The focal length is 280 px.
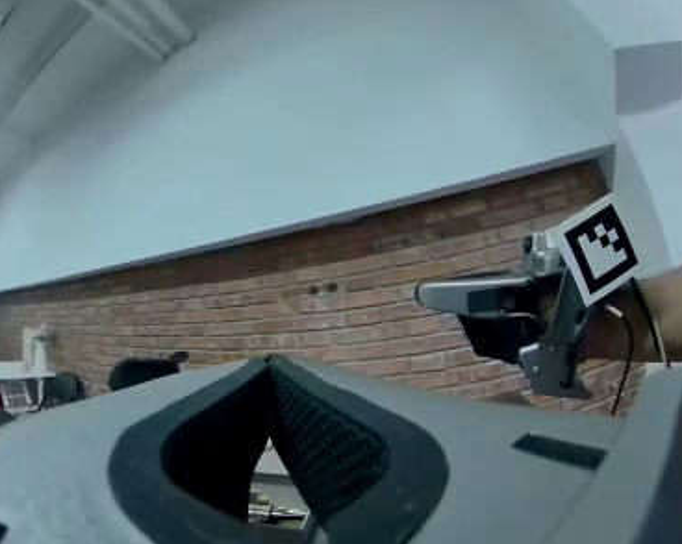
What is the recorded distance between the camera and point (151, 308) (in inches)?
46.49

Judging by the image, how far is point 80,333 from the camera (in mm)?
1287

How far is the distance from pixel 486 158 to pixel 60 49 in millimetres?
2713

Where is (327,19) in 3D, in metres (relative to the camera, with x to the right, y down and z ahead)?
(0.011, -1.116, 0.966)

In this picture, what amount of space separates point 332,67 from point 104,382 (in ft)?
6.50

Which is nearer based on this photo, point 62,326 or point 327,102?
point 327,102

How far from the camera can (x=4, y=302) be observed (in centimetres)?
162.4

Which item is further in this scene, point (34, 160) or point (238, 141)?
point (34, 160)

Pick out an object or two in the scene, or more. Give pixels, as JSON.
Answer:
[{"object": "container", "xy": [282, 504]}]

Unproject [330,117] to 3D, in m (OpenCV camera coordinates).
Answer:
(-0.014, -0.554, 0.929)

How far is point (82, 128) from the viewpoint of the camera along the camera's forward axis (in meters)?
1.33

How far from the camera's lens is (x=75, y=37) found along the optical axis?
941mm

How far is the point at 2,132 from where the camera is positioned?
1274 millimetres

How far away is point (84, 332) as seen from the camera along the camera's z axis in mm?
1279

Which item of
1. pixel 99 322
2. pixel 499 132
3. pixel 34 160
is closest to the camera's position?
pixel 499 132

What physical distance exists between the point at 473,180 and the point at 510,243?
255mm

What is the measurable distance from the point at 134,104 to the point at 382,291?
5.754ft

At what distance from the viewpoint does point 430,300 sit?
0.27 m
